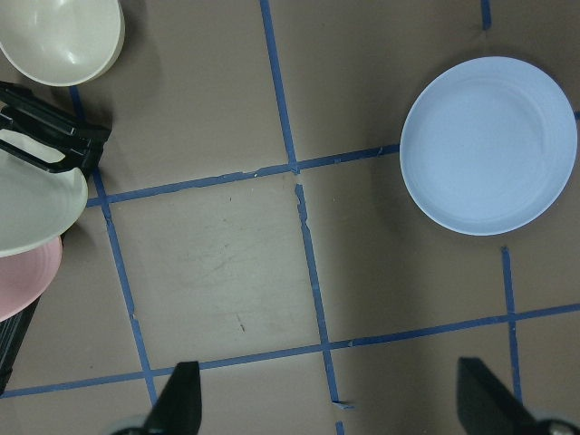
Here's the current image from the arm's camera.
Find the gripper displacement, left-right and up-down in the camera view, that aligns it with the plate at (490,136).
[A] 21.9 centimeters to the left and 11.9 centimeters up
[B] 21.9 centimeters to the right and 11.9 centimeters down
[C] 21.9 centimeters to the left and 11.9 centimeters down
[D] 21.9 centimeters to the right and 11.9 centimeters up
D
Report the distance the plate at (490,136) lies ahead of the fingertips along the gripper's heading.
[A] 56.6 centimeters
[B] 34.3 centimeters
B
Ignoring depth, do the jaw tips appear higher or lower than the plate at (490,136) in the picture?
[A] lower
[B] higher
A
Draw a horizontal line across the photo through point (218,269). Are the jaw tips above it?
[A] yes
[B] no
B
